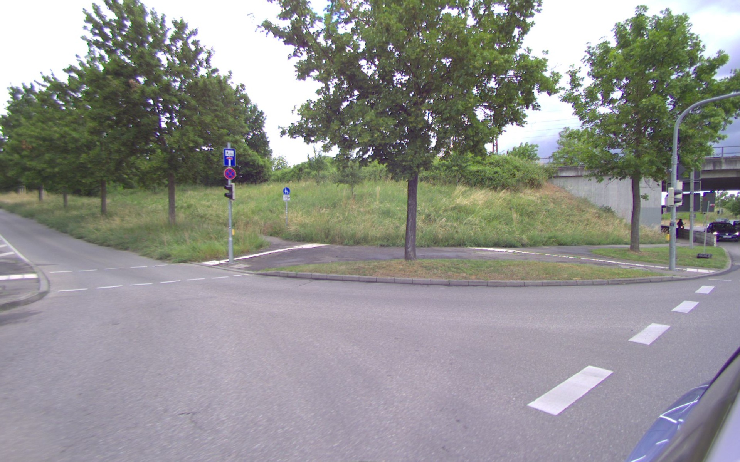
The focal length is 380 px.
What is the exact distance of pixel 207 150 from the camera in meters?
21.2

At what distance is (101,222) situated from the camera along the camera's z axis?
23177 millimetres

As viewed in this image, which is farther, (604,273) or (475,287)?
(604,273)

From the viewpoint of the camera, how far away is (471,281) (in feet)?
34.1

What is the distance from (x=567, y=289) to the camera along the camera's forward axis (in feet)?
31.2

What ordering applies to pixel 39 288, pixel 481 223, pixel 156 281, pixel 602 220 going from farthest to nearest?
1. pixel 602 220
2. pixel 481 223
3. pixel 156 281
4. pixel 39 288

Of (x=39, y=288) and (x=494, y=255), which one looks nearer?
(x=39, y=288)

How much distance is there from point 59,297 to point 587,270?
44.8ft

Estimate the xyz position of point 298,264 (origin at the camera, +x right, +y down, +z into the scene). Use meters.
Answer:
(-2.32, 1.25, 13.22)

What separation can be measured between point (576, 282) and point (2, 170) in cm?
5610

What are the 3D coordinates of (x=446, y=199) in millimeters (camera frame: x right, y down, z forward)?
(5627, -1816, 26603)

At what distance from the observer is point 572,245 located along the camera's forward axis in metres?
20.6

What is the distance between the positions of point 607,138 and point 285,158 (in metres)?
66.7

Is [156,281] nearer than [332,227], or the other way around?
[156,281]

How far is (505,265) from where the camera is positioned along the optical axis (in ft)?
40.3

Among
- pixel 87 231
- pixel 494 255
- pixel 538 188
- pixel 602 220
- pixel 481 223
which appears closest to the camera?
pixel 494 255

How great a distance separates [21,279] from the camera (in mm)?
10190

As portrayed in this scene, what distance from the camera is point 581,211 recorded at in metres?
28.1

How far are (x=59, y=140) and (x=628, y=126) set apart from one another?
34536 mm

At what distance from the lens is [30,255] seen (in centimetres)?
1614

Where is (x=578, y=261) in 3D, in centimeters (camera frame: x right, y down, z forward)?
(732, 118, 1314)

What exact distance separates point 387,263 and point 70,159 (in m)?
25.0

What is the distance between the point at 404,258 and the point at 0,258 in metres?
15.9
